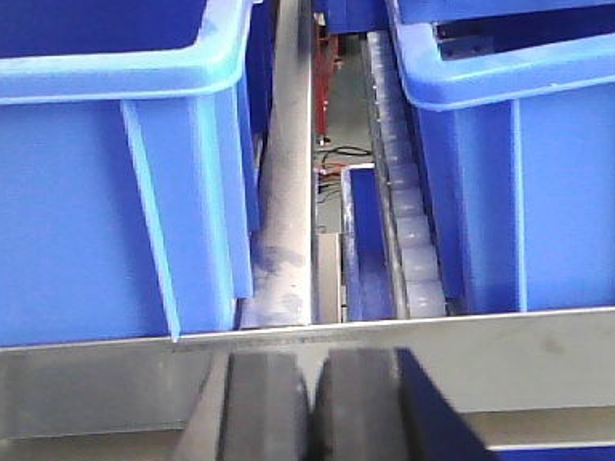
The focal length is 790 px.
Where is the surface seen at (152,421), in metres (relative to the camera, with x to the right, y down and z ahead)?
(-0.082, 0.102, 0.428)

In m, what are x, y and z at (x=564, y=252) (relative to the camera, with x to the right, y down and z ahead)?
(0.127, 0.010, 0.393)

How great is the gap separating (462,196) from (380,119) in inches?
12.17

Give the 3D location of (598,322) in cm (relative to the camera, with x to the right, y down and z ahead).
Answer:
(14.7, 4.6, 40.8)

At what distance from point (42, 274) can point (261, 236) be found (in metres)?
0.146

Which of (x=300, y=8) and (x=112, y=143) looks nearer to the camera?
(x=112, y=143)

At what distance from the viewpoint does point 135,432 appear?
0.439 m

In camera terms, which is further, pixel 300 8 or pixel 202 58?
pixel 300 8

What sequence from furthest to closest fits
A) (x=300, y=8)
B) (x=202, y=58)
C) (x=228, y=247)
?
1. (x=300, y=8)
2. (x=228, y=247)
3. (x=202, y=58)

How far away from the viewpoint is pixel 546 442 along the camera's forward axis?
0.444 metres

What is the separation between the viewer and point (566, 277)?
0.402 meters

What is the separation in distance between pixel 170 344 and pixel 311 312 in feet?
0.255

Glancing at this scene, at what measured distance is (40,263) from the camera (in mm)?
382

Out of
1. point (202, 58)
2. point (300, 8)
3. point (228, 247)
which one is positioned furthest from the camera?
point (300, 8)

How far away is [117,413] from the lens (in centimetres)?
42.5

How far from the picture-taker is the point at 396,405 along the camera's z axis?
10.1cm

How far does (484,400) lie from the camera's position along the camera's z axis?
43.0 cm

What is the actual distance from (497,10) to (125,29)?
1.152 feet

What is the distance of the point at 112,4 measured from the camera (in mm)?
630

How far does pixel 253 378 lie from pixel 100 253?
288mm

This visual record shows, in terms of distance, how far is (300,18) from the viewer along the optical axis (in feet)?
2.598

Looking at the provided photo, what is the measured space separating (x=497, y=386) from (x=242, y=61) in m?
0.218

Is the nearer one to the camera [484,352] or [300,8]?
[484,352]
